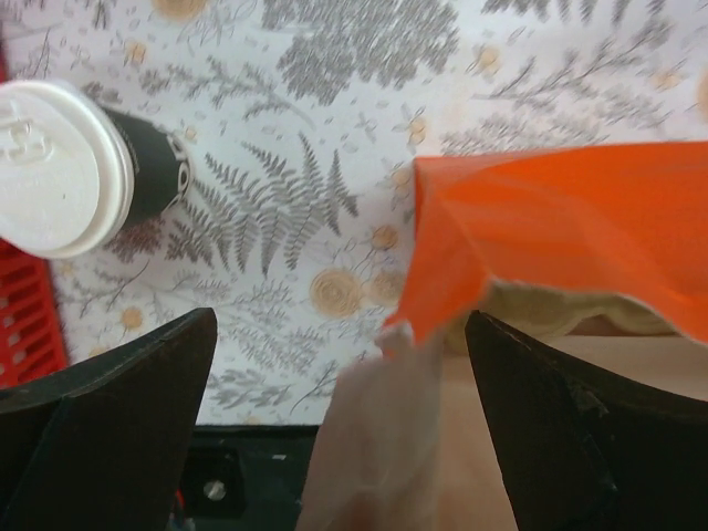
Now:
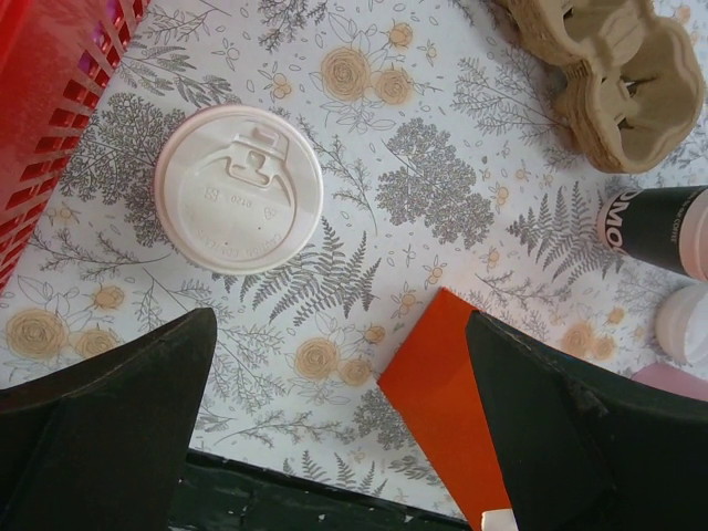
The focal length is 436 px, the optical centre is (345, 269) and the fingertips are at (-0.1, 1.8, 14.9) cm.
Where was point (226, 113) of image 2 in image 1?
out of view
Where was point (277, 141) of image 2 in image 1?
[15, 105]
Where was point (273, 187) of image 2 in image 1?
[54, 149]
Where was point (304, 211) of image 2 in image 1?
[80, 155]
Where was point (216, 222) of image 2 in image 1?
[30, 215]
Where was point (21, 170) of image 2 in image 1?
out of view
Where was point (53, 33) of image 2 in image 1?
out of view
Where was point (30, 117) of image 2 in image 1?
out of view
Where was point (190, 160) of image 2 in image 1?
out of view
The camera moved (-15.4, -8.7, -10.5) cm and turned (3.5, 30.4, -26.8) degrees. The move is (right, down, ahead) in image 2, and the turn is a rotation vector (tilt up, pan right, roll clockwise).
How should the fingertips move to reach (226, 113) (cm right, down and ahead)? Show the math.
In image 1: out of view, so can't triangulate
Depth ≈ 21.2 cm
Right of the camera = (x - centre x) × depth / focal length = (226 - 345) × 21.2 / 436 = -5.8 cm
Down from the camera = (y - centre y) × depth / focal length = (113 - 269) × 21.2 / 436 = -7.6 cm
From the fingertips = (right, down, depth) - fingertips = (-5.8, -7.6, 21.2) - (-0.1, 1.8, 14.9) = (-5.7, -9.4, 6.3) cm
Between the fingers? no
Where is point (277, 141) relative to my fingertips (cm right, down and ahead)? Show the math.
In image 1: (15, 105)
Lens distortion: small
Without the rotation = (15, 105) rotated by (-3.5, -30.4, 26.8) degrees = (-358, -293)
Parallax in x = -358 - 277 = -635 px
Pixels from centre = -358 - 345 = -703 px
Depth = (focal length × move right - pixels from centre × move ahead) / parallax = (436 × (-15.4) - (-703) × (-10.5)) / (-635) = (-6714.4 - 7381.5) / (-635) = -14095.9 / (-635) = 22.2 cm
Right of the camera = (x - centre x) × depth / focal length = (277 - 345) × 22.2 / 436 = -3.5 cm
Down from the camera = (y - centre y) × depth / focal length = (141 - 269) × 22.2 / 436 = -6.5 cm
From the fingertips = (right, down, depth) - fingertips = (-3.5, -6.5, 22.2) - (-0.1, 1.8, 14.9) = (-3.4, -8.3, 7.3) cm
Between the fingers? no
